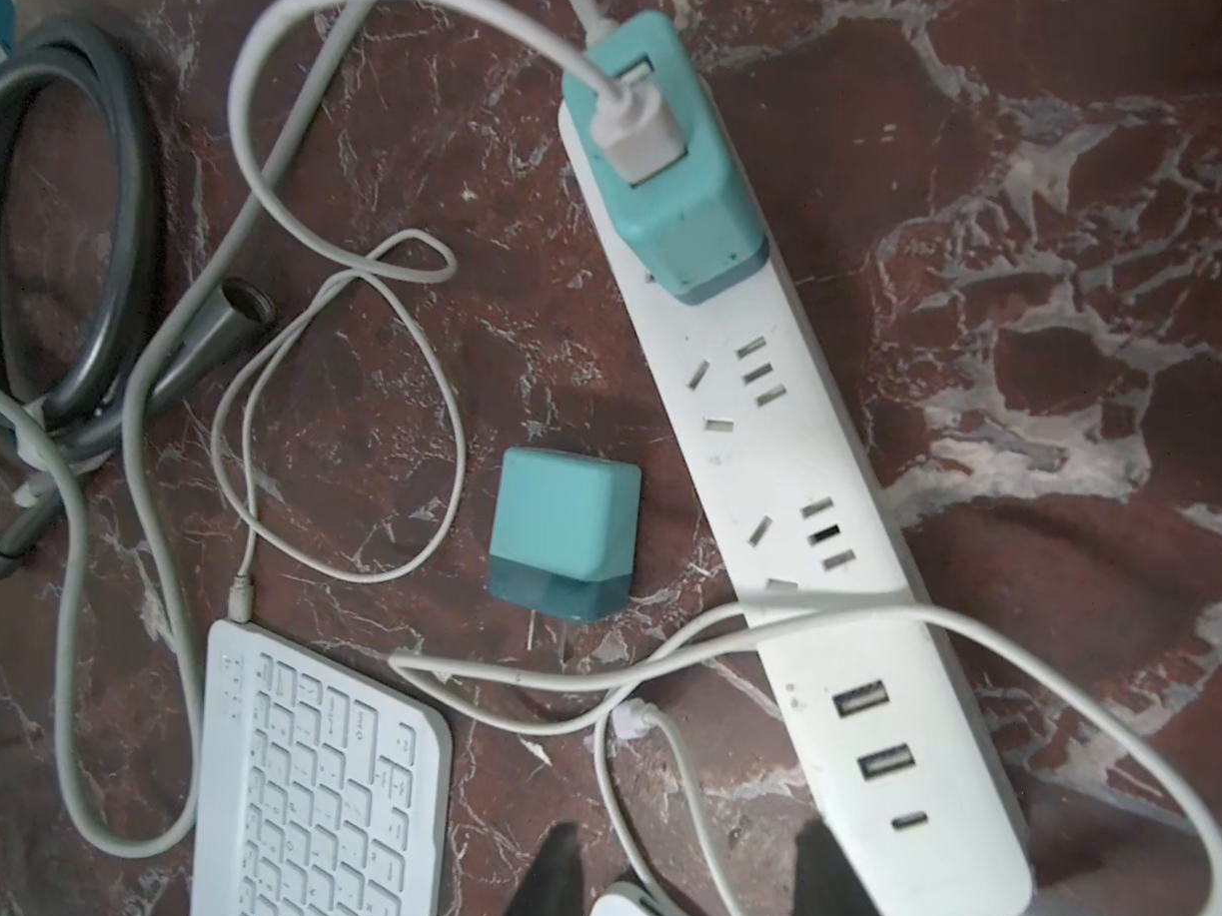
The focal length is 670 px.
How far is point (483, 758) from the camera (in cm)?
25.1
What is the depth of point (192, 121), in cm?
32.4
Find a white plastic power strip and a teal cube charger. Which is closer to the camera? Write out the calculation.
White plastic power strip: at (903, 771), depth ≈ 15.5 cm
Teal cube charger: at (571, 500), depth ≈ 19.8 cm
Comparison: 15.5 < 19.8
Closer to the camera: white plastic power strip
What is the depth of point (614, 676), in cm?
21.4
